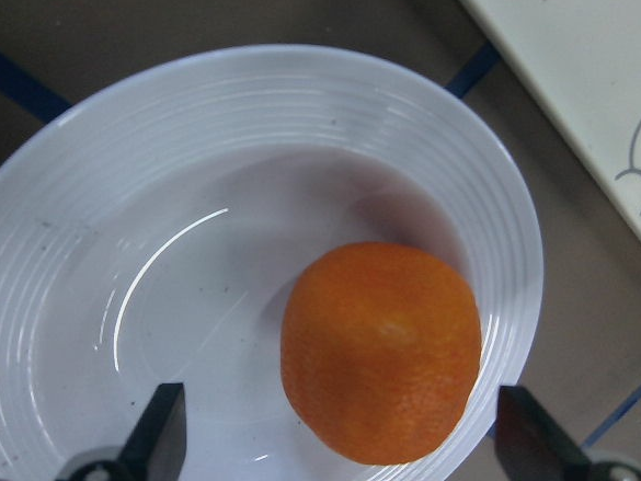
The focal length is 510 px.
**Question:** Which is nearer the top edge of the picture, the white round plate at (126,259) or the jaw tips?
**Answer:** The white round plate at (126,259).

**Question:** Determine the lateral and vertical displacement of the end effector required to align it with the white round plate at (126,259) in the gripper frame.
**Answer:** Left 0.069m, up 0.043m.

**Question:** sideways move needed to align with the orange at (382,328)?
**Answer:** Right 0.015m.

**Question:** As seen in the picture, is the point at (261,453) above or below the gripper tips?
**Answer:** Below.

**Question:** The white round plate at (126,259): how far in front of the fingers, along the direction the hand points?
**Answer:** 0.014m.

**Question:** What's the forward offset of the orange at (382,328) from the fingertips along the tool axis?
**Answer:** 0.005m.

